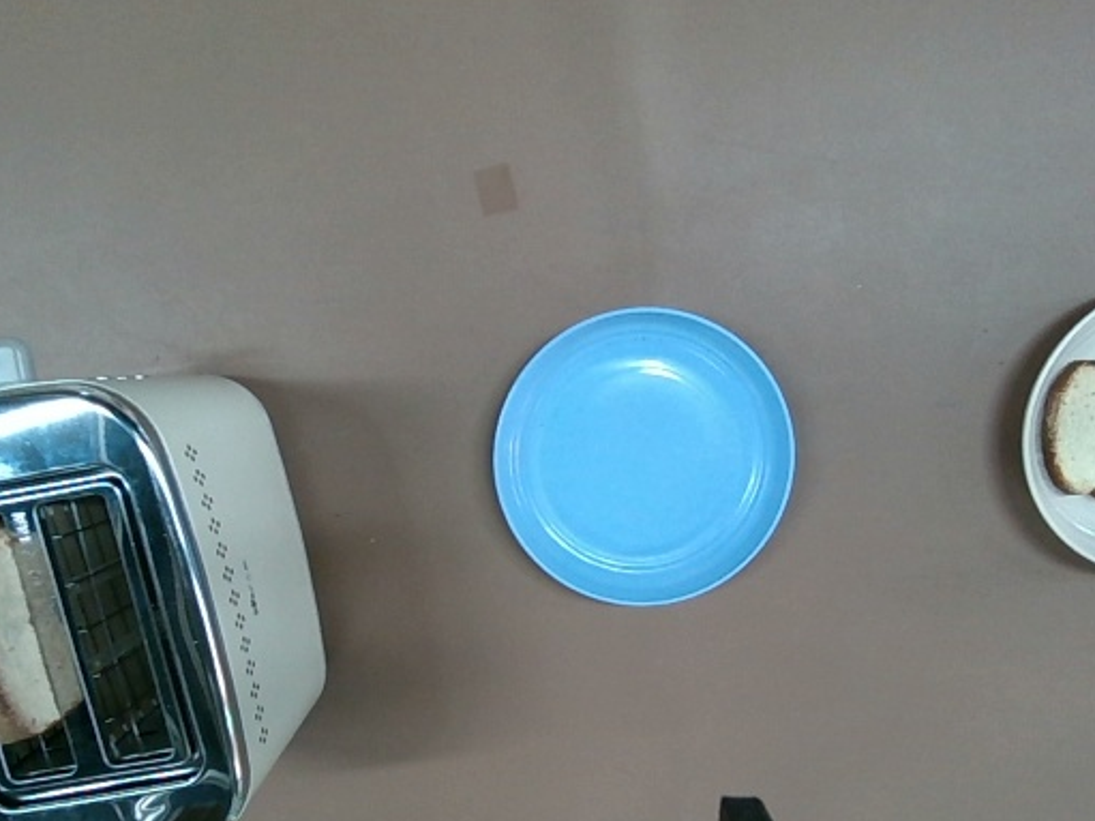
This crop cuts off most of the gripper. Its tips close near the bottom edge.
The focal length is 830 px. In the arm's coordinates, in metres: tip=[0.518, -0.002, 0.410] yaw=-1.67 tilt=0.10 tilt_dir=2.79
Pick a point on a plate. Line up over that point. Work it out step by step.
Plate: pixel (646, 446)
Spot straight below the gripper: (531, 483)
Offset right in the image ≈ 0.077 m
Offset up in the image ≈ 0.024 m
Image right, in the arm's axes = (cos(yaw), sin(yaw)) = (cos(-1.67), sin(-1.67)) = (-0.099, -0.995)
Image up, in the arm's axes = (-sin(yaw), cos(yaw)) = (0.995, -0.099)
Move = offset right × image right + offset up × image up = 0.077 × (-0.099, -0.995) + 0.024 × (0.995, -0.099) = (0.016, -0.079) m
New position = tip + move = (0.518, -0.002) + (0.016, -0.079) = (0.534, -0.081) m
Length of the move = √(0.016² + (-0.079)²) = 0.081 m
Lined up to begin with (within 0.02 m)? 0.081 ≥ 0.02, so no
